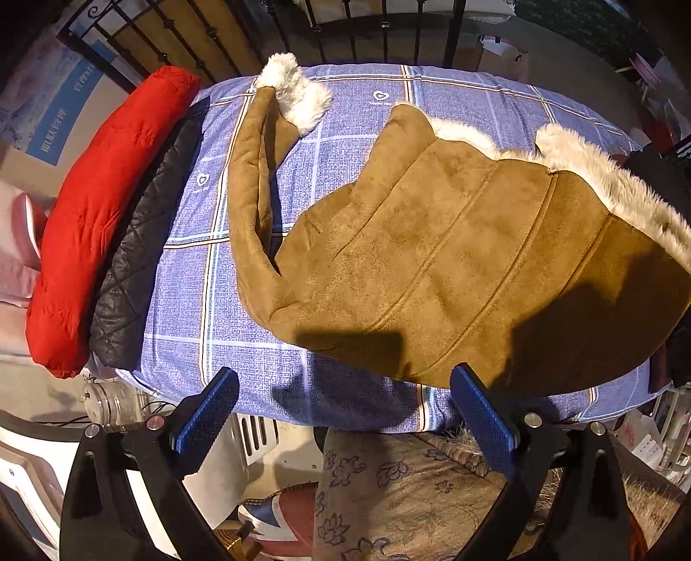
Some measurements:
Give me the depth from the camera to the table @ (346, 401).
Around 31.5 cm.
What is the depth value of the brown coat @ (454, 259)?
Maybe 21.1 cm.
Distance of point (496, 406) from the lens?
Maybe 7.1 cm.
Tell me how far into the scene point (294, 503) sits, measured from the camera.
Close to 36.4 cm.
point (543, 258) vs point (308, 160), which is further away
Point (308, 160) lies farther out.
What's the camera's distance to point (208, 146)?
The camera is 39.9 cm from point (208, 146).
